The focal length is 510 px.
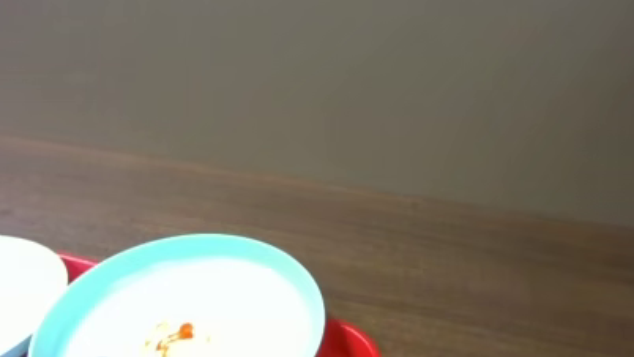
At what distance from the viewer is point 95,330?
358mm

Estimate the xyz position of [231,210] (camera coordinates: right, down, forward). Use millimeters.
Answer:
(-91, 36, 566)

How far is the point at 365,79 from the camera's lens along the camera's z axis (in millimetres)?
589

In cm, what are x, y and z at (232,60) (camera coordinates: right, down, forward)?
(-9.7, -13.7, 61.8)

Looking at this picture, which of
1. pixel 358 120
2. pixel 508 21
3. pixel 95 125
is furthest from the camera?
pixel 95 125

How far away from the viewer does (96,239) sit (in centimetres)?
49.8

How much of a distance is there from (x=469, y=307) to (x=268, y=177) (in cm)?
31.8

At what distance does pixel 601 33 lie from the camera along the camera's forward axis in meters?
0.509

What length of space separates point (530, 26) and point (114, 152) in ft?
1.756

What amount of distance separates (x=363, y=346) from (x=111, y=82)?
0.486 m

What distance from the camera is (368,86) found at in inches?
23.23

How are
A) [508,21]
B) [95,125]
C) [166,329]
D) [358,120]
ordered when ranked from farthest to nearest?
[95,125], [358,120], [508,21], [166,329]

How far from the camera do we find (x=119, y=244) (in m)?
0.493

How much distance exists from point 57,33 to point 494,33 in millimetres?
518

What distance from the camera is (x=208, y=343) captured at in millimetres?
350

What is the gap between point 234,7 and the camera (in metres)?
0.593

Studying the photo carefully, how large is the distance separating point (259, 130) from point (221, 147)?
2.30 inches

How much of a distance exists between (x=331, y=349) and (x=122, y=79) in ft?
1.505

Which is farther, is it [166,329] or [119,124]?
[119,124]

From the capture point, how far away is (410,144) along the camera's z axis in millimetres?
605

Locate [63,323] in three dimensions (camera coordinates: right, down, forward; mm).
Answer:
(-167, 96, 353)

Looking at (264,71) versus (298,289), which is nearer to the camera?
(298,289)

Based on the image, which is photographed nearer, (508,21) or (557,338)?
(557,338)
